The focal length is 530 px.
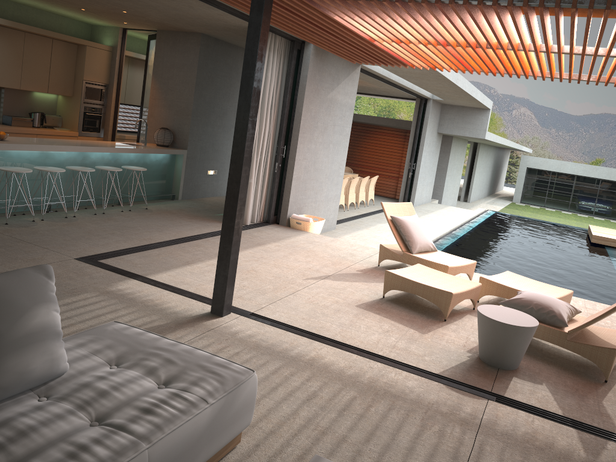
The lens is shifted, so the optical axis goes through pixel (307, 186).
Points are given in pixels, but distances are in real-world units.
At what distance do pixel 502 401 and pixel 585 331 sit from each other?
65.6 inches

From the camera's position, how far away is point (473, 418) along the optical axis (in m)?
3.31

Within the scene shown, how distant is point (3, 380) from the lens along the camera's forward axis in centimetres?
207

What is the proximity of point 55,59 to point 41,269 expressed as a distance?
8.13 m

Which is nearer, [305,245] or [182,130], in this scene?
[305,245]

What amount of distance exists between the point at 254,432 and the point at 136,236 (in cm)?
420

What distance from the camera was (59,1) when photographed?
8.12 meters

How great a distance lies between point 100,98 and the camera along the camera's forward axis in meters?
10.1

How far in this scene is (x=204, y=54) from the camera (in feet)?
30.8

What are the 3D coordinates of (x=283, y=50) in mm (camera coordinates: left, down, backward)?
(390, -2117, -8303)

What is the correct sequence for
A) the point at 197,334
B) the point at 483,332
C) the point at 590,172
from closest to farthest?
the point at 197,334
the point at 483,332
the point at 590,172

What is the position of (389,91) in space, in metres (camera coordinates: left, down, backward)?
(-2.37, -2.75, -15.44)

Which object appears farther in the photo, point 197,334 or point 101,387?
point 197,334

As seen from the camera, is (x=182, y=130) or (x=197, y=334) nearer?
(x=197, y=334)

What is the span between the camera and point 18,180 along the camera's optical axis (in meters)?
6.80

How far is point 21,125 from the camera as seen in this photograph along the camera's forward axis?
9.13m

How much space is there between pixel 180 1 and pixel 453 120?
11.9 meters

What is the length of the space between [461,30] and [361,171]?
1635 centimetres

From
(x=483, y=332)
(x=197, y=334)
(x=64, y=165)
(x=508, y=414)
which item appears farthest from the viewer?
(x=64, y=165)

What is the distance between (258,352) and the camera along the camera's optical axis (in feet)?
12.5

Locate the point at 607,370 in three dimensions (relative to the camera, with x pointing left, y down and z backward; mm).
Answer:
(-2374, 1463, -4216)

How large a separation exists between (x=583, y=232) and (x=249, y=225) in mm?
12182

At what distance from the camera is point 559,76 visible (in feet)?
22.8
